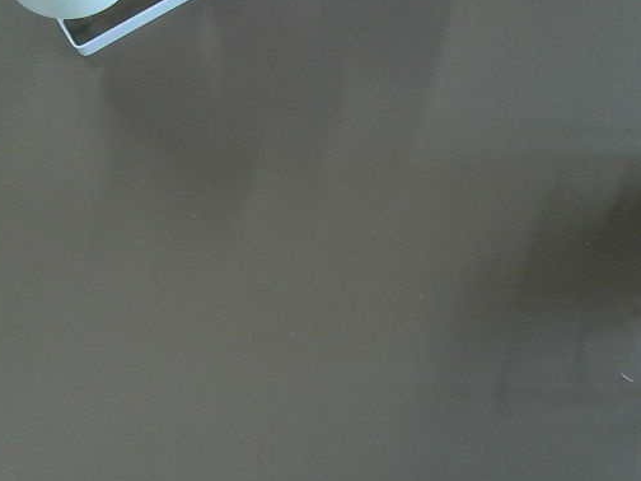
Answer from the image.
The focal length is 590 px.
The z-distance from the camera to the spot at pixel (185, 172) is 15 inches.
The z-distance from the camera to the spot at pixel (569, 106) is 16 inches.
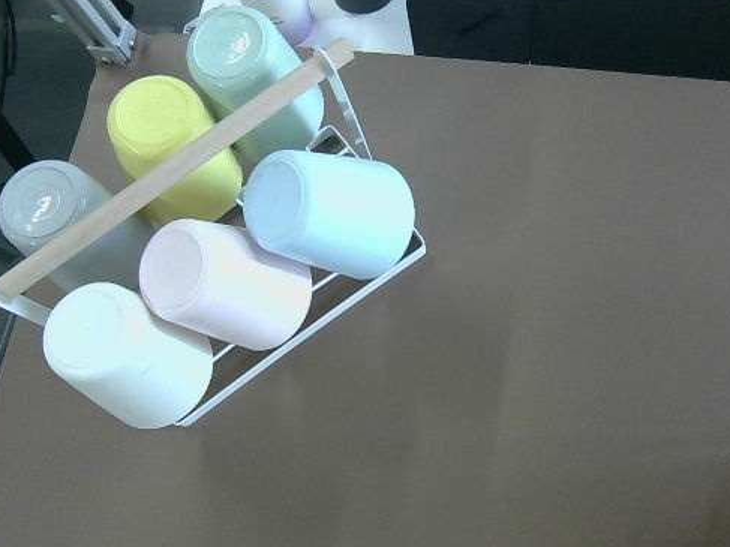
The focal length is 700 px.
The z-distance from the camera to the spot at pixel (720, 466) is 17 inches.
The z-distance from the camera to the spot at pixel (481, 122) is 22 inches.
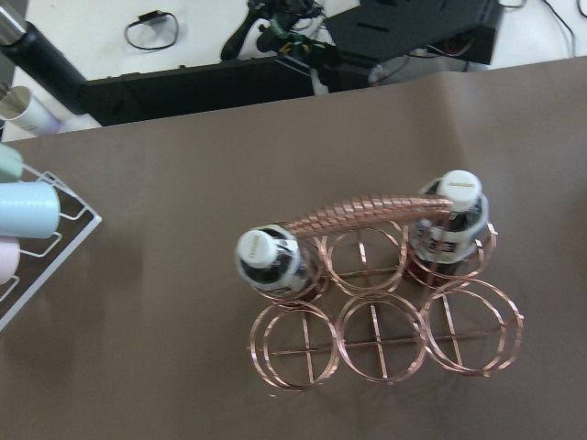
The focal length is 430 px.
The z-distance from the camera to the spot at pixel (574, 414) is 18 inches.
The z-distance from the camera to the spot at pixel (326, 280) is 21 inches.
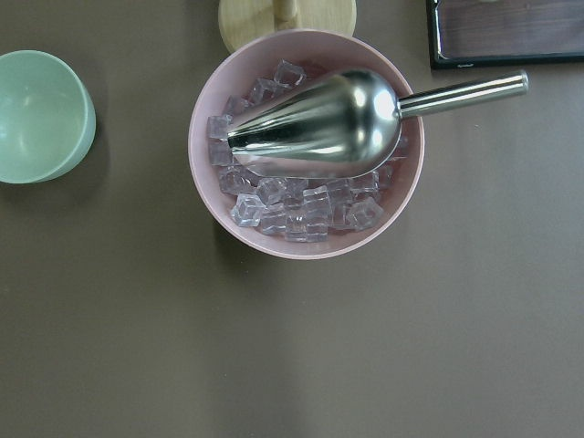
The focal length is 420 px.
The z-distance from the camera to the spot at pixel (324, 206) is 15 inches.
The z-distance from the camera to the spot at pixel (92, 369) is 17 inches.
